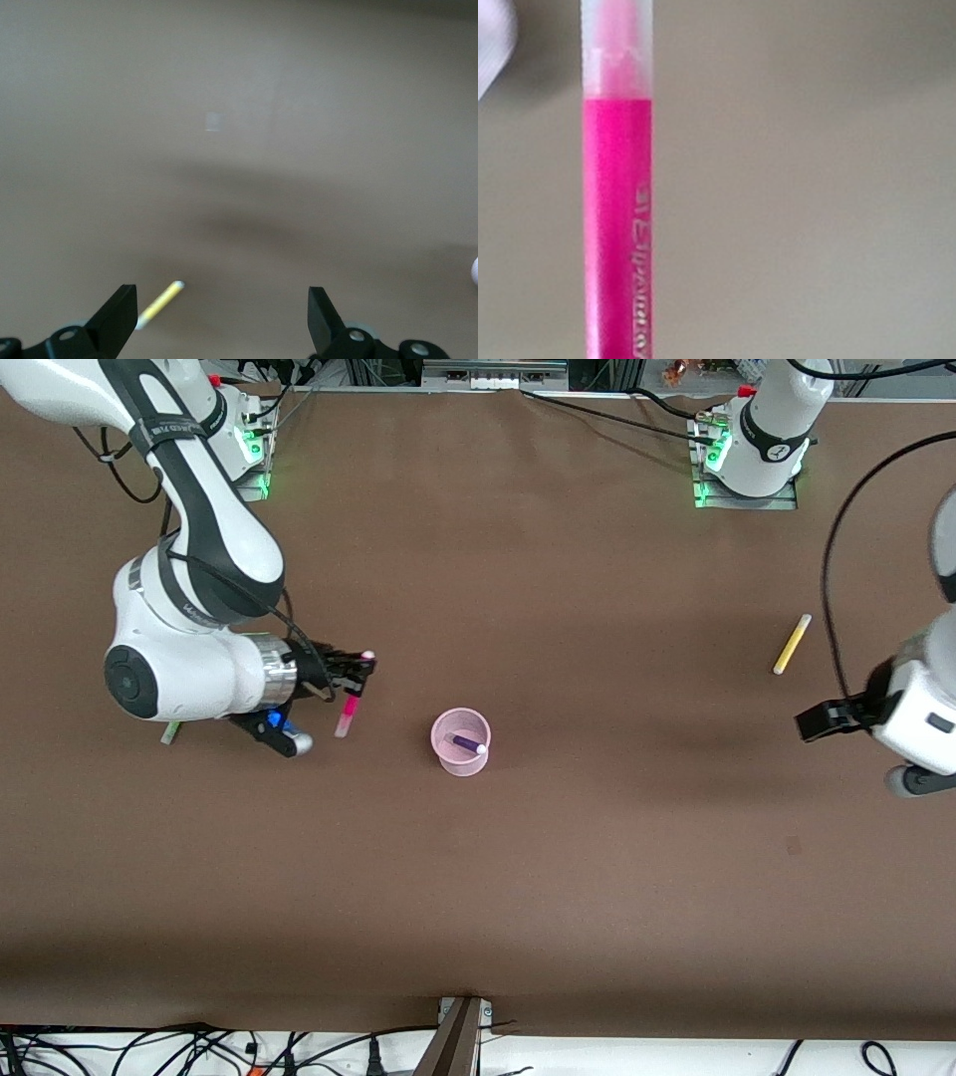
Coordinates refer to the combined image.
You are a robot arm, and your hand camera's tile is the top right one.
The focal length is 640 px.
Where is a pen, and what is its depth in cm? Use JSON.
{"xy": [622, 210], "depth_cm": 13.6}
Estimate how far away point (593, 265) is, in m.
0.14
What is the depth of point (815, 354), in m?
0.47
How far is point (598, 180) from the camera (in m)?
0.14
